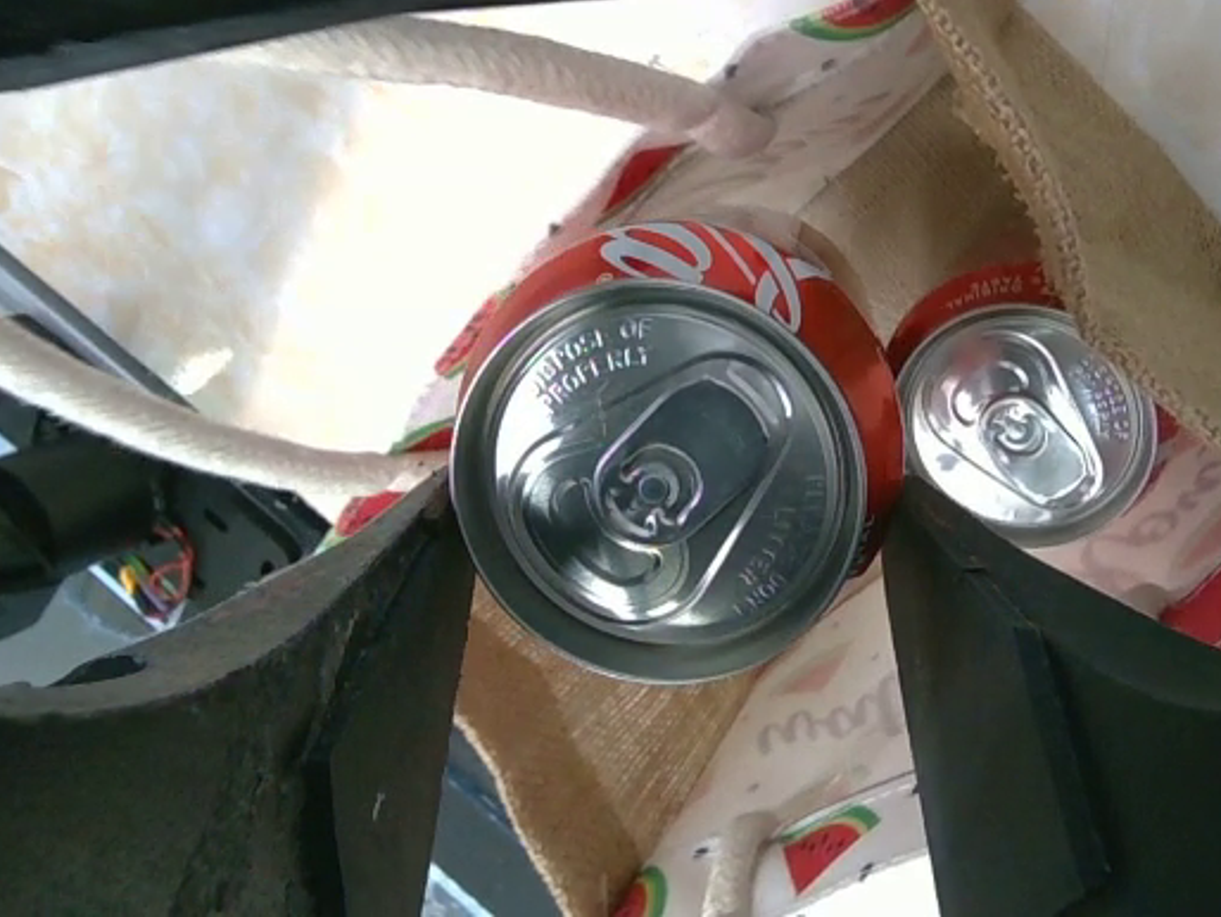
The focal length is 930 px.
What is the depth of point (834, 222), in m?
0.310
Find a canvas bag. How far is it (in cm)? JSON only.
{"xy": [934, 115], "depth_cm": 29.3}
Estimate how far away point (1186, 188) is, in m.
0.273
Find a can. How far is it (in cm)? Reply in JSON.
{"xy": [680, 443], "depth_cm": 12.2}
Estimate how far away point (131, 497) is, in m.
0.433
